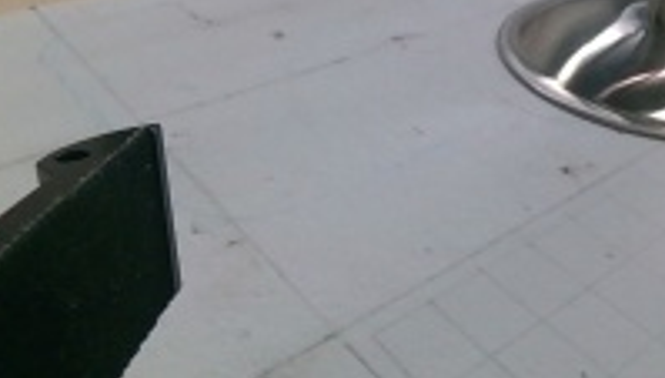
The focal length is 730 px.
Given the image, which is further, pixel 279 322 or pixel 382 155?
pixel 382 155

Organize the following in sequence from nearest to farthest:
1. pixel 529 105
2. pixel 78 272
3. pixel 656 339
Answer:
pixel 78 272, pixel 656 339, pixel 529 105

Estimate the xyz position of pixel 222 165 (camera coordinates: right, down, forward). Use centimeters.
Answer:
(-3.7, -0.9, 25.8)

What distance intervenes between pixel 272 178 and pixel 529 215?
0.283ft

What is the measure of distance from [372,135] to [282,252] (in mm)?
69

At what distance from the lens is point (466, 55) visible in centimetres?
32.2

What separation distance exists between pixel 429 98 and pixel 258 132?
7.0cm

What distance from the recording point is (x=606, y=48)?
12.27 inches

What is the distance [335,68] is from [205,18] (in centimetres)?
8.0

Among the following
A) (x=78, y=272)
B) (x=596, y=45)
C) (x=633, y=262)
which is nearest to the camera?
(x=78, y=272)

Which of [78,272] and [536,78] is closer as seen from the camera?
[78,272]

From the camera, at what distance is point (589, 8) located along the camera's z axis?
0.346 metres

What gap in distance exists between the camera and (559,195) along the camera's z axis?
0.238 m

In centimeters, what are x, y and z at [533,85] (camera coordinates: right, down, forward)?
(8.3, -4.3, 29.2)

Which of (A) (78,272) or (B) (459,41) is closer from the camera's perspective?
(A) (78,272)

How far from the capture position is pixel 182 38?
33.9cm

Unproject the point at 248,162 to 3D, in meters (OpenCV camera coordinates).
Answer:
(-0.028, -0.010, 0.259)

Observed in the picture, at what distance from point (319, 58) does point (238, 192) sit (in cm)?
9.9

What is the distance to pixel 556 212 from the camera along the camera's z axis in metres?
0.231

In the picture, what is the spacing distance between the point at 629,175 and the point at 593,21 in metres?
0.118

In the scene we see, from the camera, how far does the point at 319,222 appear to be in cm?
23.1

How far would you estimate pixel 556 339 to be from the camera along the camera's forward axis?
0.621ft

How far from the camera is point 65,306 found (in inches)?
3.08
